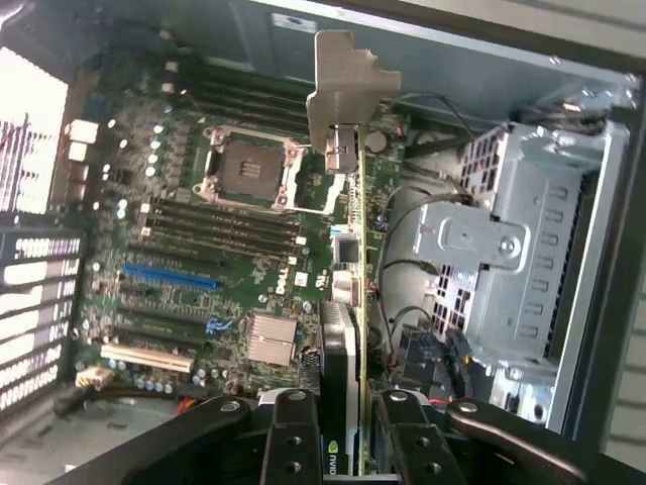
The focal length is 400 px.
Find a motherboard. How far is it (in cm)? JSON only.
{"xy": [223, 229], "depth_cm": 38.6}
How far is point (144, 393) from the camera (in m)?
0.386
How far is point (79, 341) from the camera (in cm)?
38.9
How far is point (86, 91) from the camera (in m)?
0.367
